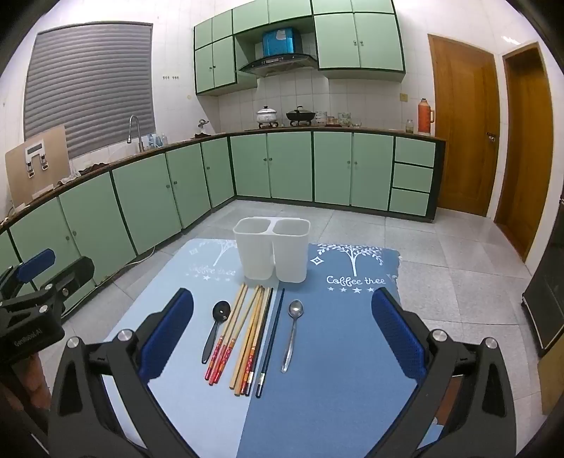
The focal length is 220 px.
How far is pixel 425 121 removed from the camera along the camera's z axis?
4.633ft

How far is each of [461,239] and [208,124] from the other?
122.80 inches

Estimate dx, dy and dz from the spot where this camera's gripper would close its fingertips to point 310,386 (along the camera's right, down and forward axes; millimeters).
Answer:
(39, 189, 122)

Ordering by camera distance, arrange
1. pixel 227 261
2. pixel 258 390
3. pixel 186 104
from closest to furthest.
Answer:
pixel 258 390 → pixel 227 261 → pixel 186 104

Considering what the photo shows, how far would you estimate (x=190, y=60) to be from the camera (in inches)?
73.60

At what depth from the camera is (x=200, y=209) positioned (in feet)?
6.413

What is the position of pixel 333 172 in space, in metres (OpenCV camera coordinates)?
(0.467, -0.531, 1.892)

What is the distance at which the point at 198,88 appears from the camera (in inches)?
82.51

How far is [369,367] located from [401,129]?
7.652ft

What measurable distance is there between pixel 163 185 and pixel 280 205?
3.879ft

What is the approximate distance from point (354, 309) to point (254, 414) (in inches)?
10.34

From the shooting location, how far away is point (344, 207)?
2.010m

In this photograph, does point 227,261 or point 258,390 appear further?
point 227,261

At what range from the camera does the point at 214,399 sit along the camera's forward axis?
0.758 ft

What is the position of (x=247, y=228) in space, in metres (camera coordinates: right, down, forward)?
(-0.076, -0.004, 0.466)

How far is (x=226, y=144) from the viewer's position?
2.162 meters

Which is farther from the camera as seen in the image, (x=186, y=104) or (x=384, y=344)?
(x=186, y=104)

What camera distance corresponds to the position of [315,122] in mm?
2005

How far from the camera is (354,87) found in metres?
1.851

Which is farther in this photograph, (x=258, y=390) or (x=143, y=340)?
(x=258, y=390)

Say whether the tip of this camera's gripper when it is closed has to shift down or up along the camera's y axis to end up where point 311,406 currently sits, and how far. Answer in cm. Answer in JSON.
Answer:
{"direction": "down", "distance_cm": 20.5}

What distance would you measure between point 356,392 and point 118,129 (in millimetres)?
2347

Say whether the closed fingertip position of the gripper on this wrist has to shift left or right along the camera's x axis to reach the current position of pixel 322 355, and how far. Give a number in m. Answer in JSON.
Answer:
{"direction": "right", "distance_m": 0.062}

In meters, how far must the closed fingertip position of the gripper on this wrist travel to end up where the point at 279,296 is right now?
0.313

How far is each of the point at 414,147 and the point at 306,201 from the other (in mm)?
1172

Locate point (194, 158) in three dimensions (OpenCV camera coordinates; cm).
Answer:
(-79.9, -65.5, 177.1)

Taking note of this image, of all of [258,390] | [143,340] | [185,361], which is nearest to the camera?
[143,340]
